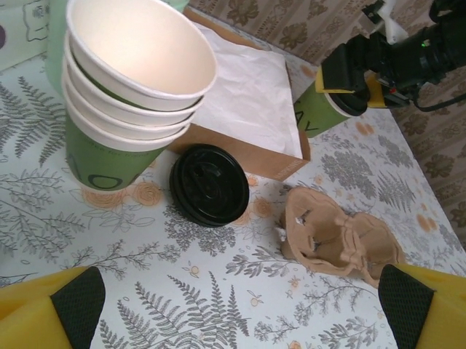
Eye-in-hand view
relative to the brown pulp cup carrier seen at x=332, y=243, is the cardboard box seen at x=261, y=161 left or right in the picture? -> left
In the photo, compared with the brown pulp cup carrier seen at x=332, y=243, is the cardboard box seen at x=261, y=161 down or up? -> up
